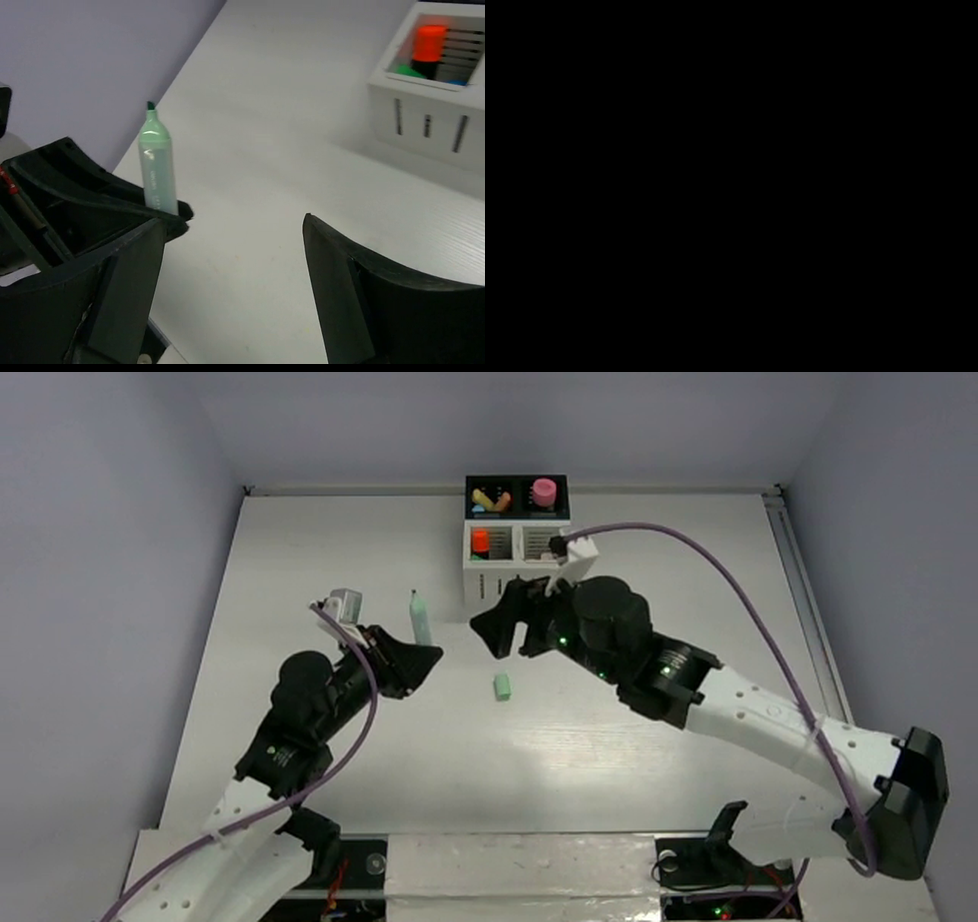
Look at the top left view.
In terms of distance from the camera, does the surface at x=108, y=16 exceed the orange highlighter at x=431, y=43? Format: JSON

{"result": true}

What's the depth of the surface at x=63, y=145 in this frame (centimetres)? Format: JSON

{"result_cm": 22.3}

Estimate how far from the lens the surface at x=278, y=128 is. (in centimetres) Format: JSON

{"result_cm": 49.7}

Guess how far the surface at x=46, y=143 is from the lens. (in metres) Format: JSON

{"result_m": 0.570}

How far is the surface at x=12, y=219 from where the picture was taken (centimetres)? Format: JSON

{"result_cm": 19.1}

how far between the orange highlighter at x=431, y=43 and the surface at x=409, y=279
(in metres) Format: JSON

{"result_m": 0.327}

